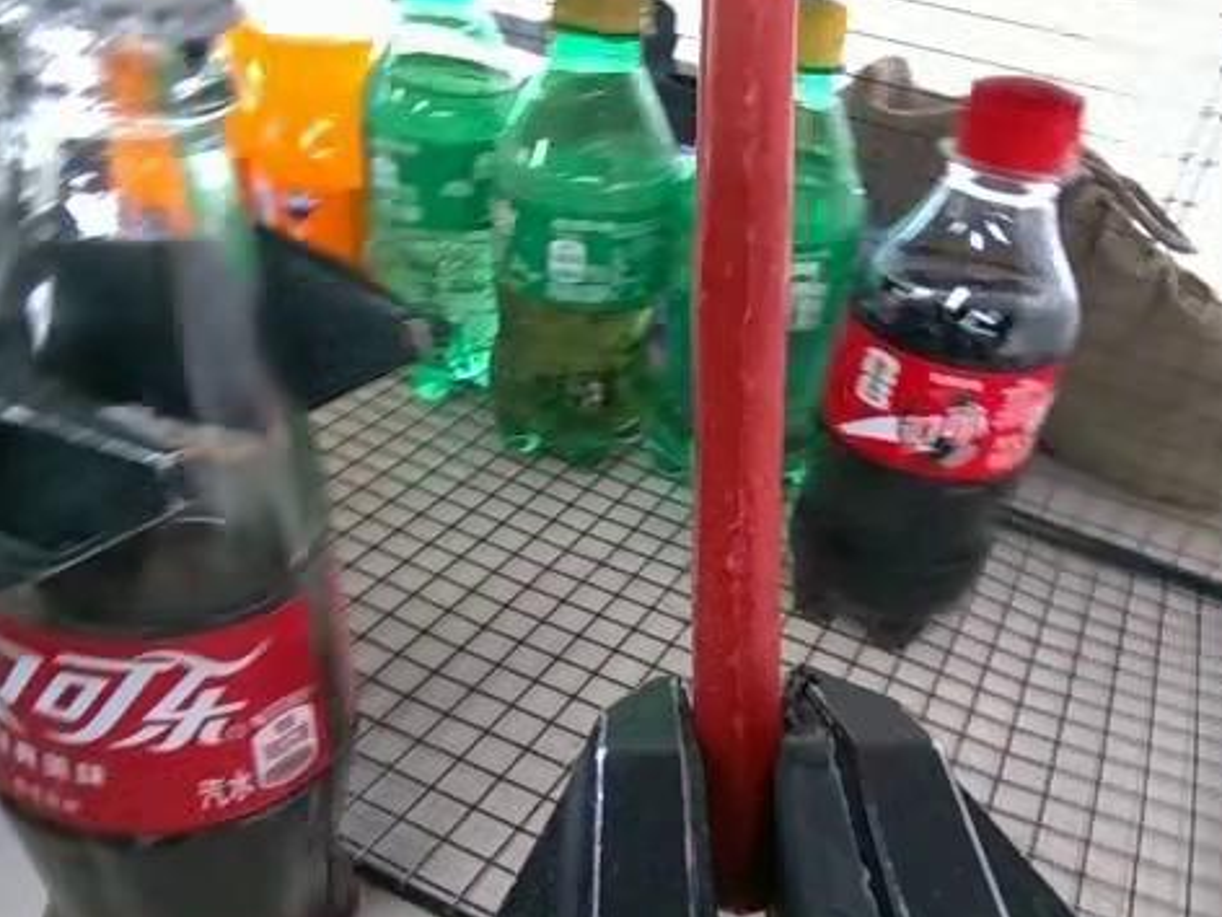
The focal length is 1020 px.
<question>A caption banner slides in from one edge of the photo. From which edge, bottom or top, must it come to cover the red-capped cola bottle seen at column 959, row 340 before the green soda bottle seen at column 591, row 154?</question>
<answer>bottom</answer>
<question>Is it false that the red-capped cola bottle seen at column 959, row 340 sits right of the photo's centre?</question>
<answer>no</answer>
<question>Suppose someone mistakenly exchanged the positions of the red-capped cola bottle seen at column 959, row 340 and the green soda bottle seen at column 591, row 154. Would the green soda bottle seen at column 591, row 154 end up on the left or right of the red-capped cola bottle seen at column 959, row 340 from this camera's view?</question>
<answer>right</answer>
